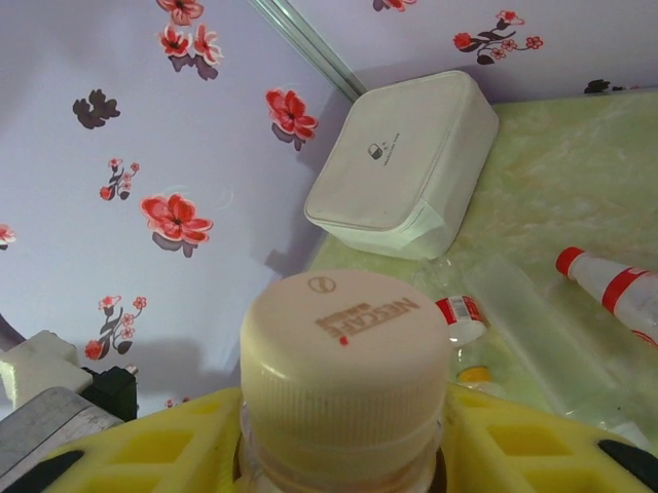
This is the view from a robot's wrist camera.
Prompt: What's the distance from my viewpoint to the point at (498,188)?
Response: Along the camera's viewing axis, the point at (498,188) is 527 mm out.

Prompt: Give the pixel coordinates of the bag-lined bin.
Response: I can't find the bag-lined bin in this picture.

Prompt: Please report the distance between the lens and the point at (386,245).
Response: The camera is separated from the point at (386,245) by 549 mm.

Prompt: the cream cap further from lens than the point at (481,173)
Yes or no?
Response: No.

